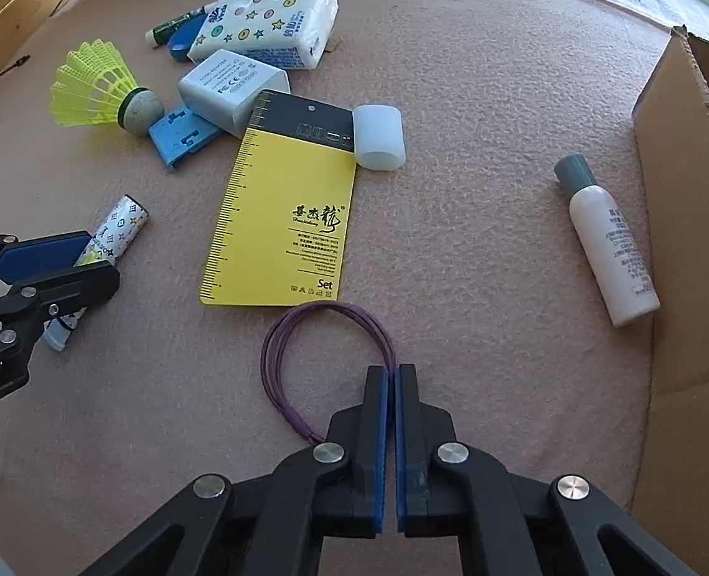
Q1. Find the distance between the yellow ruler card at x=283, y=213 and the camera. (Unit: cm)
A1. 14.4 cm.

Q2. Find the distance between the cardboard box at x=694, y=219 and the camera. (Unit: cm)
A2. 9.3 cm.

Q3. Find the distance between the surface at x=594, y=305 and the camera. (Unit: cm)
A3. 12.6 cm.

